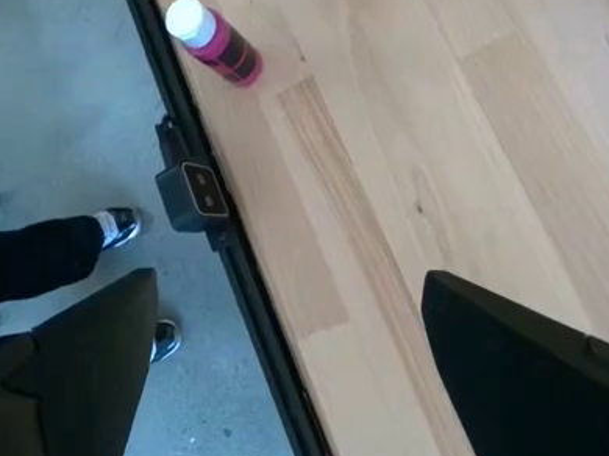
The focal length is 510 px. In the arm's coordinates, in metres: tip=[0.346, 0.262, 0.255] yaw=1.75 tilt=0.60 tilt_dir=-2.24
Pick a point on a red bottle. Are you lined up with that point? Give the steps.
Red bottle: at (216, 44)
Spot straight below the gripper: (420, 259)
Gap right in the picture ~ -0.119 m
Gap up in the picture ~ 0.144 m
Picture right, in the arm's axes = (cos(yaw), sin(yaw)) = (cos(1.75), sin(1.75)) = (-0.178, 0.984)
Picture up, in the arm's axes = (-sin(yaw), cos(yaw)) = (-0.984, -0.178)
Move = gap right * picture right + gap up * picture up = -0.119 * (-0.178, 0.984) + 0.144 * (-0.984, -0.178) = (-0.121, -0.143) m
Goal = tip + move = (0.346, 0.262) + (-0.121, -0.143) = (0.225, 0.119) m
Length of the move = sqrt((-0.121)**2 + (-0.143)**2) = 0.187 m
Lined up (within 0.02 m)? 0.187 >= 0.02, so no
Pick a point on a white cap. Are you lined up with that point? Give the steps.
White cap: at (189, 16)
Spot straight below the gripper: (420, 259)
Gap right in the picture ~ -0.126 m
Gap up in the picture ~ 0.154 m
Picture right, in the arm's axes = (cos(yaw), sin(yaw)) = (cos(1.75), sin(1.75)) = (-0.178, 0.984)
Picture up, in the arm's axes = (-sin(yaw), cos(yaw)) = (-0.984, -0.178)
Move = gap right * picture right + gap up * picture up = -0.126 * (-0.178, 0.984) + 0.154 * (-0.984, -0.178) = (-0.129, -0.151) m
Goal = tip + move = (0.346, 0.262) + (-0.129, -0.151) = (0.217, 0.111) m
Length of the move = sqrt((-0.129)**2 + (-0.151)**2) = 0.199 m
Lined up (within 0.02 m)? 0.199 >= 0.02, so no
